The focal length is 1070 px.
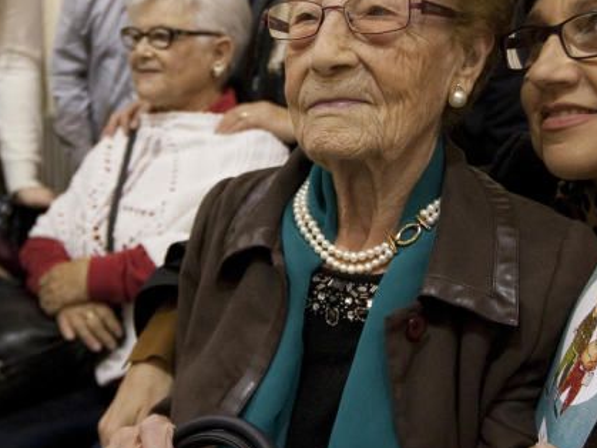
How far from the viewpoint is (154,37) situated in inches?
93.2

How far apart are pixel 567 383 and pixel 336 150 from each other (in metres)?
0.41

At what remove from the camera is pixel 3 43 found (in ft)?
9.83

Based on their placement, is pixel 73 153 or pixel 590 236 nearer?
pixel 590 236

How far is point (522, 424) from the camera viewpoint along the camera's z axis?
4.14 ft

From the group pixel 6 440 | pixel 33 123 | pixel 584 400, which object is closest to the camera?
pixel 584 400

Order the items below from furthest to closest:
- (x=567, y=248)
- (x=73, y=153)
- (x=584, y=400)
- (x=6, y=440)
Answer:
(x=73, y=153)
(x=6, y=440)
(x=567, y=248)
(x=584, y=400)

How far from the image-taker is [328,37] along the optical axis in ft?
4.44

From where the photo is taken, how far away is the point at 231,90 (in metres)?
2.53

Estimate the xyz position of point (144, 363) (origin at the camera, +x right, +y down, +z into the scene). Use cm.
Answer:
(-24, 21, 163)

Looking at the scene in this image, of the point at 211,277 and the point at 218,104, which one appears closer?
the point at 211,277

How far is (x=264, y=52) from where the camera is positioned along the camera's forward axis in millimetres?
2524

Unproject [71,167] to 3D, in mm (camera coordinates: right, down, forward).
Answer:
(-947, -235, 4422)

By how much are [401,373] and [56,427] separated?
126 cm

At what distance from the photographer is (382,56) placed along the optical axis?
135 cm

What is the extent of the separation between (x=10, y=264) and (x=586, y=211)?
4.83 ft

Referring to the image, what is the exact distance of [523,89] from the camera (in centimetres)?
144

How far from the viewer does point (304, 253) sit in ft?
4.62

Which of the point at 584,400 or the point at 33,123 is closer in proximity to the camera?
the point at 584,400

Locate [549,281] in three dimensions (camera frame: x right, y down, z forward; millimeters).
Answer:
(298, 69, 1303)

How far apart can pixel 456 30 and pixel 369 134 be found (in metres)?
0.19

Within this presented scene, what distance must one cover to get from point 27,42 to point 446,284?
2083mm

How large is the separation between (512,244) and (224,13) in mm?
1260
